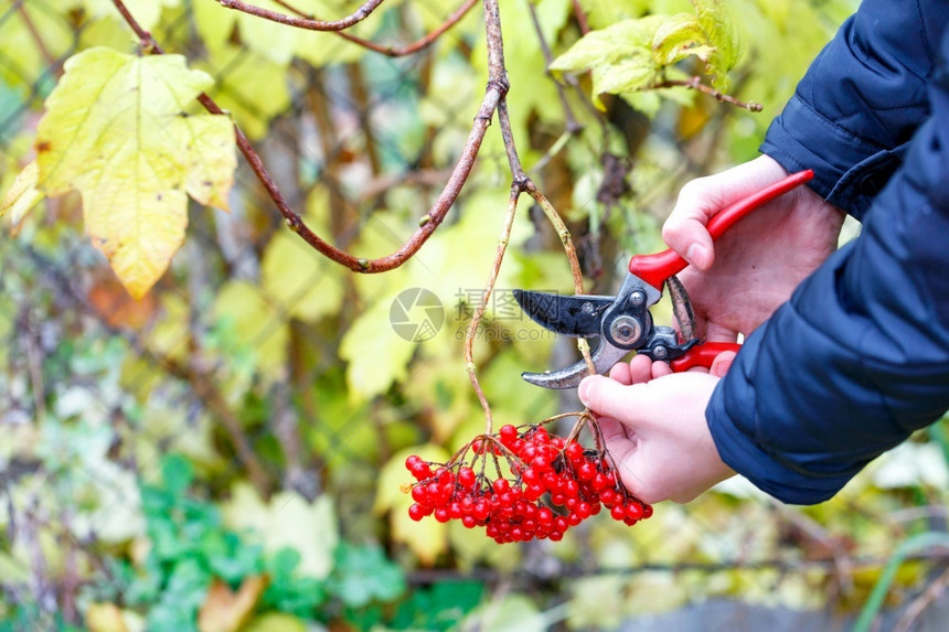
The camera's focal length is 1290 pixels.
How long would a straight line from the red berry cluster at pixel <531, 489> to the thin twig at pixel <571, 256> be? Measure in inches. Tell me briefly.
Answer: Just about 4.7 in.
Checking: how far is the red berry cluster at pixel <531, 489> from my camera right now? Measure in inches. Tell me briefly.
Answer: Maybe 25.7 in.
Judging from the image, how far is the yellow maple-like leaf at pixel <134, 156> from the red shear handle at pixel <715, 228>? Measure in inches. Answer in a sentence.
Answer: The distance is about 12.6 in.
